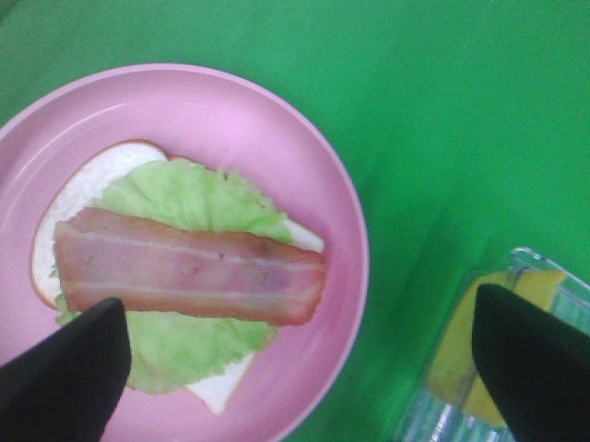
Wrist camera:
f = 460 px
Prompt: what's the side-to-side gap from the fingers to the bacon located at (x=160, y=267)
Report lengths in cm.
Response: left: 6.5

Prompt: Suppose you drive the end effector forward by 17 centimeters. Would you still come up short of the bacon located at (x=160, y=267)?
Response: Nope.

